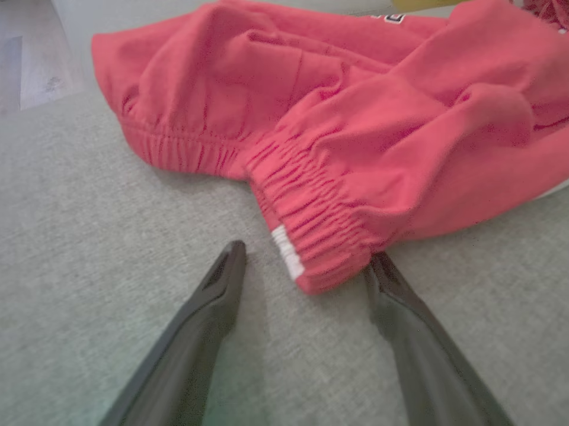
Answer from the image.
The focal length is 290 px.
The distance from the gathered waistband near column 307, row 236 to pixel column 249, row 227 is 1.3 in.
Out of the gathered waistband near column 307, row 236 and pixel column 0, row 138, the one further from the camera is pixel column 0, row 138.
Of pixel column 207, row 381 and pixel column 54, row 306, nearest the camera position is pixel column 207, row 381.
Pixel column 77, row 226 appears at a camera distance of 4.6 in.
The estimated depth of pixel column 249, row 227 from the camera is 4.4 in.
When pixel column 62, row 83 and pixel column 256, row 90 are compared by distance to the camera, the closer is pixel column 256, row 90.
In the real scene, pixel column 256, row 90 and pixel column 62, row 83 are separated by 54.0 in, point to point.
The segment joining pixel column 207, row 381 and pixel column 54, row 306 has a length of 2.5 in.
